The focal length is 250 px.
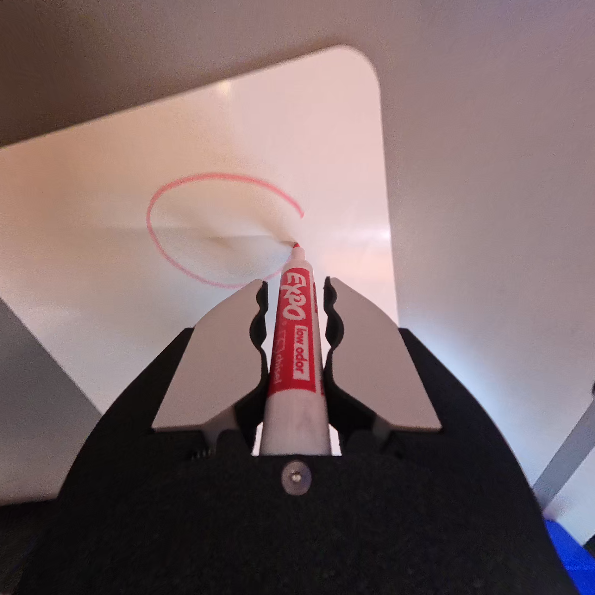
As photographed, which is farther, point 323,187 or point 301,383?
point 323,187

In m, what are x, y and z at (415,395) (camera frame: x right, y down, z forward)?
(0.032, 0.027, 0.070)

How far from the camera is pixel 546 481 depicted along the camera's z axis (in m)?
0.314

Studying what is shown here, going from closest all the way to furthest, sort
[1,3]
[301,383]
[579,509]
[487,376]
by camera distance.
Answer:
[301,383] < [1,3] < [487,376] < [579,509]

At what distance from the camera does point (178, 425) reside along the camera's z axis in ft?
0.204

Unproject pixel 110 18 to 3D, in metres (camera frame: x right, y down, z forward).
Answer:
(-0.079, -0.117, 0.107)

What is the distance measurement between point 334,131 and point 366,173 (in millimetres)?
28

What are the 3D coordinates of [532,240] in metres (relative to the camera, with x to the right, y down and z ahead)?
(0.160, -0.039, 0.174)

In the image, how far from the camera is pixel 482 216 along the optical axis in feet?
0.534

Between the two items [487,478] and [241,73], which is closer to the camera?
[487,478]

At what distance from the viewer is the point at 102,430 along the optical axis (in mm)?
61

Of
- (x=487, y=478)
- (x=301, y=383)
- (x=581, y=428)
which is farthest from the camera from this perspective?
(x=581, y=428)

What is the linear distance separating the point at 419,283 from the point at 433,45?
0.125 m

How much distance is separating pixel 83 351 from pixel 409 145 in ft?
0.780

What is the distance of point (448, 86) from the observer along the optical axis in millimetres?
132

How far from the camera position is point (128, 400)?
68 mm

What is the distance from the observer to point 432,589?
0.037 meters

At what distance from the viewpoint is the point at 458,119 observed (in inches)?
5.45

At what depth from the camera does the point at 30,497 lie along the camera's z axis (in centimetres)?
21.9

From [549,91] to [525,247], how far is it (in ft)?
0.285

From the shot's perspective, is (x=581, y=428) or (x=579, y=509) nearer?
(x=581, y=428)

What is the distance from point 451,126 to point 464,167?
0.023 metres

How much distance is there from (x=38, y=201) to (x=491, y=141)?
9.68 inches
